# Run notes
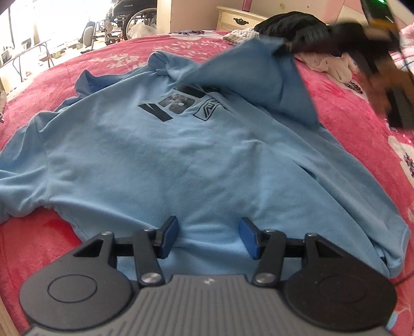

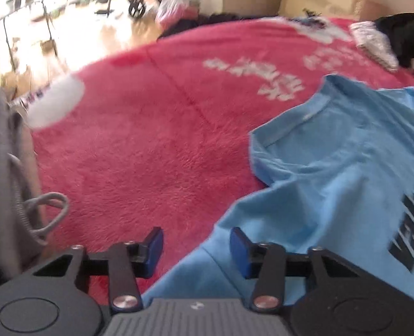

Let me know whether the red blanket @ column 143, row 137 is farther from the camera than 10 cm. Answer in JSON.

{"answer": true}

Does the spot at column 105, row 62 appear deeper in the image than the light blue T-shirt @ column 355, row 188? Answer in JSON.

{"answer": true}

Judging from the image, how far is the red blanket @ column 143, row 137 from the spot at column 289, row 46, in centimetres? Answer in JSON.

{"answer_cm": 30.7}

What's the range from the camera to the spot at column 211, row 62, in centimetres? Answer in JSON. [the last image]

{"answer_cm": 31.8}

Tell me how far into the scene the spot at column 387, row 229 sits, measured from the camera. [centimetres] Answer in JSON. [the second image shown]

{"answer_cm": 19.2}

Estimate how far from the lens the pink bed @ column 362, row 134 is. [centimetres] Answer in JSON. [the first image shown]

{"answer_cm": 29.8}

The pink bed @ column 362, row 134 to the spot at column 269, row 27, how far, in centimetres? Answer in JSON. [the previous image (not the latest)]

{"answer_cm": 48.3}

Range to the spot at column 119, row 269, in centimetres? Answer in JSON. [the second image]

{"answer_cm": 7.5}

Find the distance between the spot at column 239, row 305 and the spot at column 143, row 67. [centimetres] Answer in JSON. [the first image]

{"answer_cm": 38.2}

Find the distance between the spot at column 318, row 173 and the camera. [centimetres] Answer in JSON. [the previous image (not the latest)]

{"answer_cm": 19.1}

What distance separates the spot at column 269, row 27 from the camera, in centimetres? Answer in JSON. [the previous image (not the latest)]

{"answer_cm": 49.4}

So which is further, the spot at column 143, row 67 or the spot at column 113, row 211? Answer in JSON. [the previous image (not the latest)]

{"answer": "spot at column 143, row 67"}

